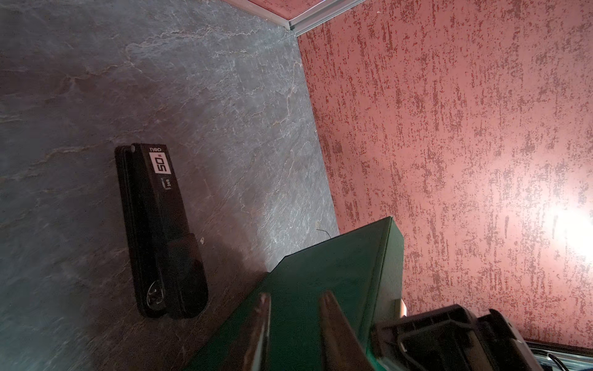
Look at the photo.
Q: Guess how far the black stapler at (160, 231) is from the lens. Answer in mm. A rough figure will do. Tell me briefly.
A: Roughly 171 mm from the viewpoint.
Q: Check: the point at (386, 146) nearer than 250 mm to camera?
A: no
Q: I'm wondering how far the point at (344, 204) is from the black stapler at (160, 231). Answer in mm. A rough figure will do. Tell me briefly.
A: The distance is about 636 mm.
